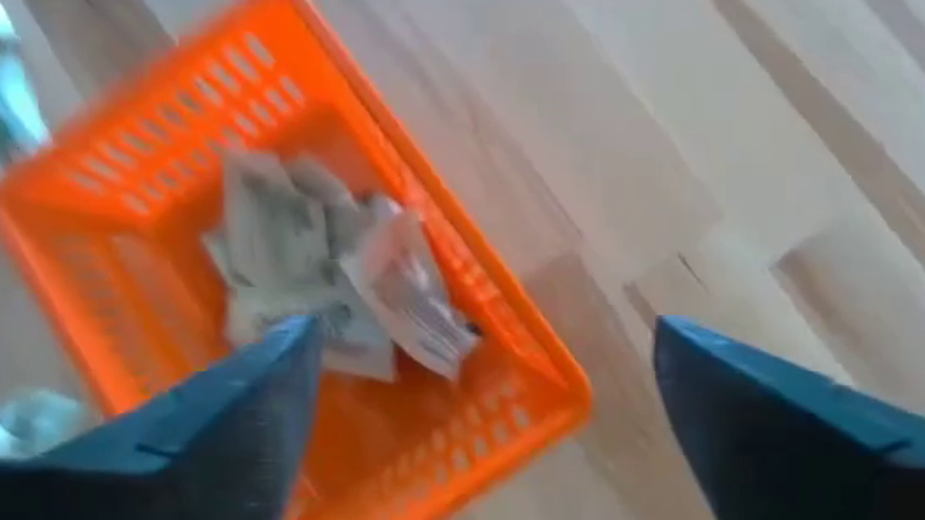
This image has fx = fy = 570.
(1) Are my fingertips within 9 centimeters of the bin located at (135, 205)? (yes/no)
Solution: No.
